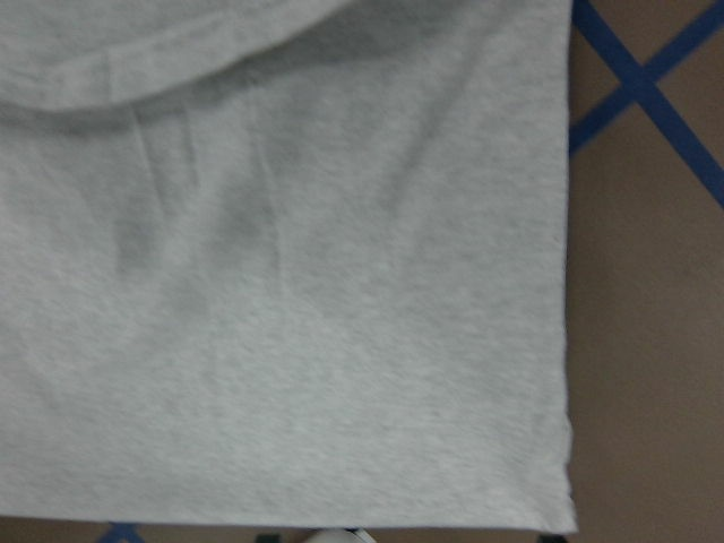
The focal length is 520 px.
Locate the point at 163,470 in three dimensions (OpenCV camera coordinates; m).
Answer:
(-0.116, 0.117, 0.304)

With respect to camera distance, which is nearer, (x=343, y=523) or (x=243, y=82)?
(x=243, y=82)

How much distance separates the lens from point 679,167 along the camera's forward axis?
0.239 metres

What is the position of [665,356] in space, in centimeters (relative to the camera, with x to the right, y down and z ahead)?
(15.0, 4.3, 25.9)

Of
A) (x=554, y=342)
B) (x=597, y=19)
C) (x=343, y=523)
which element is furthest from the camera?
(x=343, y=523)

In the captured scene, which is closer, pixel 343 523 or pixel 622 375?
pixel 622 375

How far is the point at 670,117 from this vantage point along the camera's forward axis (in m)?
0.235

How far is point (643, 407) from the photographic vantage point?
265 mm

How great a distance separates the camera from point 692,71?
229 millimetres

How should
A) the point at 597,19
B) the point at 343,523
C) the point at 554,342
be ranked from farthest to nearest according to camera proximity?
the point at 343,523, the point at 554,342, the point at 597,19

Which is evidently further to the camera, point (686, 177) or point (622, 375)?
point (622, 375)

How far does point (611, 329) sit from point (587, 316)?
14 mm

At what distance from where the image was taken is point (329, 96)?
0.797ft

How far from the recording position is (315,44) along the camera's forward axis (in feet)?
0.785

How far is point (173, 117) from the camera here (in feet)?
0.845

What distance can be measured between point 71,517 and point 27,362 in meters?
0.102

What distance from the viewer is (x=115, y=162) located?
0.881 feet

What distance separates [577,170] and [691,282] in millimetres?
77

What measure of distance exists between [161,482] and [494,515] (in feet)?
0.626

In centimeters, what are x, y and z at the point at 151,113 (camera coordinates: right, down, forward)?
(-10.5, -7.7, 25.9)

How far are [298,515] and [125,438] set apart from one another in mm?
110

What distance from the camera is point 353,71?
0.785 ft

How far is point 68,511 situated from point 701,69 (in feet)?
1.368
